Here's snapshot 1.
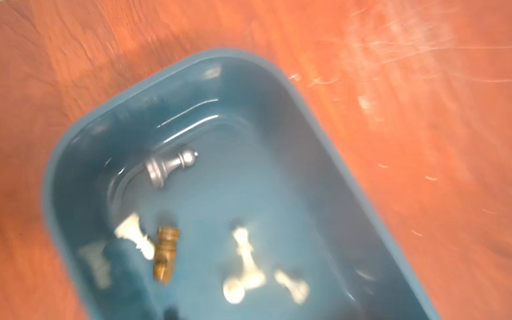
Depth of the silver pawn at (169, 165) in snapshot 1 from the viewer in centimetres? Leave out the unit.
21.5
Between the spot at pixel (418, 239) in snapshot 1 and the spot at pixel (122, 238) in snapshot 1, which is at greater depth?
spot at pixel (418, 239) in snapshot 1
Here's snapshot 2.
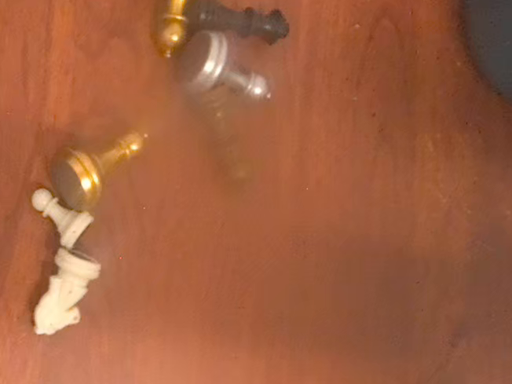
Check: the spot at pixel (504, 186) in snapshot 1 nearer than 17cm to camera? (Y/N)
N.
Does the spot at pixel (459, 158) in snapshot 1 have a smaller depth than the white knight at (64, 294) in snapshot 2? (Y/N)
N.
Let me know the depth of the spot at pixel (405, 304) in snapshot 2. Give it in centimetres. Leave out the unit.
27.9
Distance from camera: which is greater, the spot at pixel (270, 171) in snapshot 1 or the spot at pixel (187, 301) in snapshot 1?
spot at pixel (270, 171) in snapshot 1
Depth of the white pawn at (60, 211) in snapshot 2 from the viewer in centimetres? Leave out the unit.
19.5
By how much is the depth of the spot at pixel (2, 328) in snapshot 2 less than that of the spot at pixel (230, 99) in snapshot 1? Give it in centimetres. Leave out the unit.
4.8
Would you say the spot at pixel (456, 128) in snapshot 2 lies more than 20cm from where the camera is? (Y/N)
Y.
